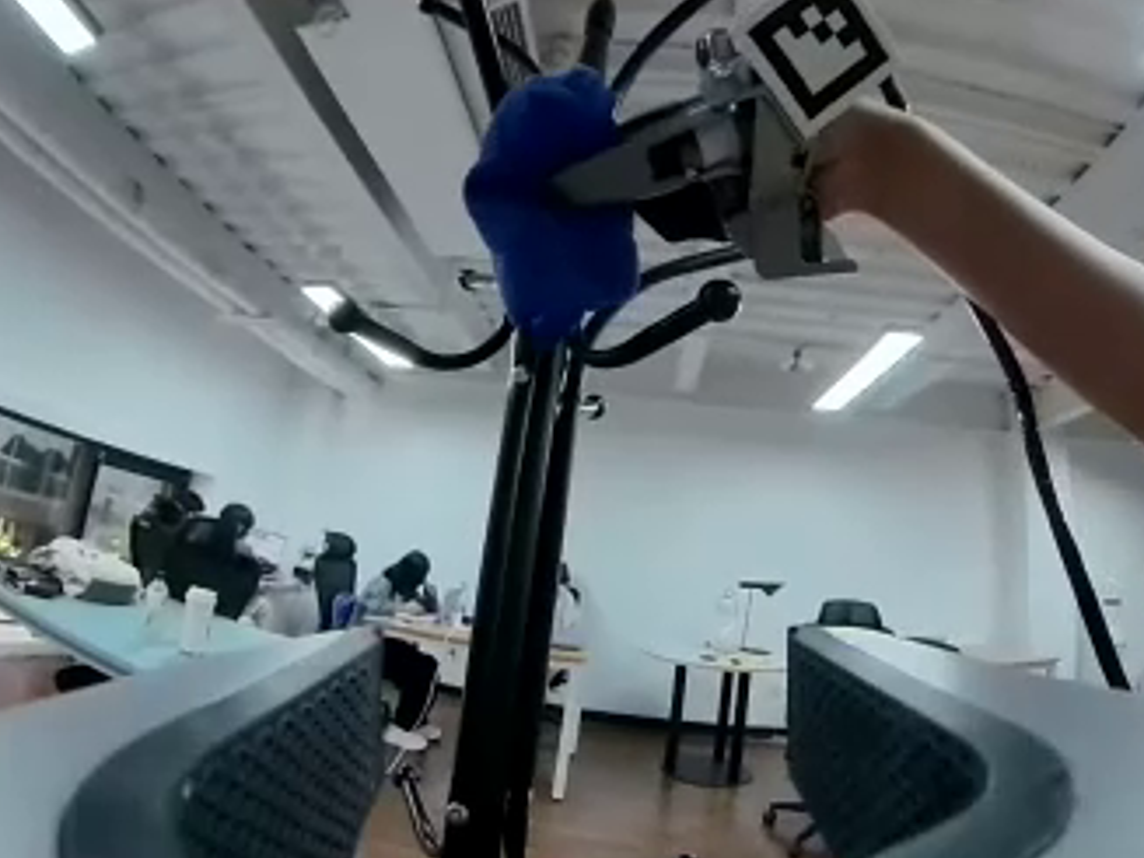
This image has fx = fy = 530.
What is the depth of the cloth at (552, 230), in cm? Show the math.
True span ≈ 13.7 cm
Opposite edges: (529, 82), (569, 335)
Apparent span = sqrt((569 - 529)^2 + (335 - 82)^2) = 256 px
Distance = focal length * true span / apparent span = 530 * 13.7 / 256 = 28.4 cm
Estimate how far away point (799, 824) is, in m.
2.039
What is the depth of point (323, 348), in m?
3.832
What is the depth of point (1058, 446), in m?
3.724
